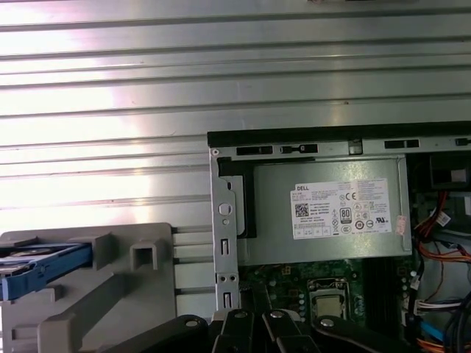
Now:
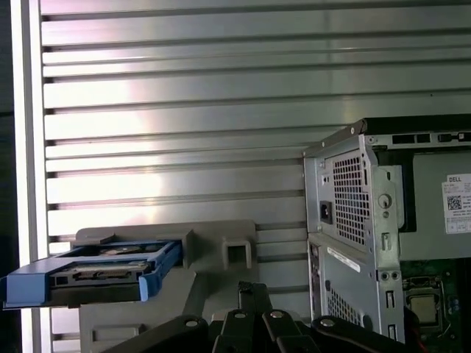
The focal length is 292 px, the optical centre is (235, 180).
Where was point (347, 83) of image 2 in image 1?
[263, 92]
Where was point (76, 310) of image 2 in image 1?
[0, 310]
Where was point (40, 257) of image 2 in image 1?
out of view
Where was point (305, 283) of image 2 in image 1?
hidden
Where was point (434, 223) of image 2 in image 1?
[282, 230]
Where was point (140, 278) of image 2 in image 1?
[4, 279]
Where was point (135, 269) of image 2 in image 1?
[8, 271]
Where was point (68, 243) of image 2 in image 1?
out of view
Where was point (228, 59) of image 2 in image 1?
[148, 69]
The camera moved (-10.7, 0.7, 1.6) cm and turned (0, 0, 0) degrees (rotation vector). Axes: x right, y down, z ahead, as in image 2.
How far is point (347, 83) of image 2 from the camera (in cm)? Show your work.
Match in image 1: (263, 92)
Lens distortion: small
Corrected for the turn = (263, 92) rotated by (0, 0, 0) degrees = (263, 92)
Parallax in x = 263 - 347 = -84 px
Pixels from centre = 263 - 235 = 28 px
Depth = (focal length * move right - pixels from centre * move ahead) / parallax = (292 * (-10.7) - 28 * 1.6) / (-84) = (-3124.4 - 44.8) / (-84) = -3169.2 / (-84) = 37.7 cm
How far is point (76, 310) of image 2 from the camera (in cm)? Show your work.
Match in image 1: (0, 310)
Lens distortion: small
Corrected for the turn = (0, 310) rotated by (0, 0, 0) degrees = (0, 310)
Parallax in x = 0 - 76 = -76 px
Pixels from centre = 0 - 235 = -235 px
Depth = (focal length * move right - pixels from centre * move ahead) / parallax = (292 * (-10.7) - (-235) * 1.6) / (-76) = (-3124.4 - (-376)) / (-76) = -2748.4 / (-76) = 36.2 cm
